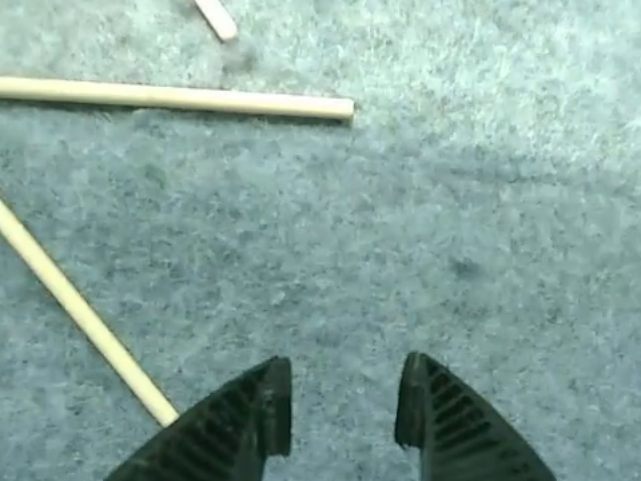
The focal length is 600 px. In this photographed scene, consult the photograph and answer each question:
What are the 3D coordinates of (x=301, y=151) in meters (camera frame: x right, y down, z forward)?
(-0.006, -0.028, 0.192)

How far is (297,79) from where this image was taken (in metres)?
0.19

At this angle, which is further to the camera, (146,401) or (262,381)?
(146,401)

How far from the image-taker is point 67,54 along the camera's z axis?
190 mm

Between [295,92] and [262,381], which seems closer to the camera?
[262,381]

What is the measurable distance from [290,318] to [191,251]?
37mm

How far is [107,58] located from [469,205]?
4.78 inches

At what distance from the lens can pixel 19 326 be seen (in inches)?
7.23

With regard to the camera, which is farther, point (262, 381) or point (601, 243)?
point (601, 243)

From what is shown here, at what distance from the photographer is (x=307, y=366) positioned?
187 mm

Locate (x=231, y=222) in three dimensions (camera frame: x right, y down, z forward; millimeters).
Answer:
(-28, -6, 189)

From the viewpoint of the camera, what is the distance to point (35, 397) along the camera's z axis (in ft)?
0.60

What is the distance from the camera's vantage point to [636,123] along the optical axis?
19.8cm

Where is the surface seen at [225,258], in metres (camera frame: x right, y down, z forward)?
(-0.030, 0.006, 0.188)

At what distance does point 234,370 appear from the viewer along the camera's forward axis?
186mm

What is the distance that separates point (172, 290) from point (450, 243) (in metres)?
0.09

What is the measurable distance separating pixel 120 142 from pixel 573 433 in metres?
0.17

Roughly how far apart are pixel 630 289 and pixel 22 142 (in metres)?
0.20

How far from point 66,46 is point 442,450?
16.4 cm

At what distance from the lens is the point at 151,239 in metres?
0.19

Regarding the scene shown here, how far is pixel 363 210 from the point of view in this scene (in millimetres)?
191
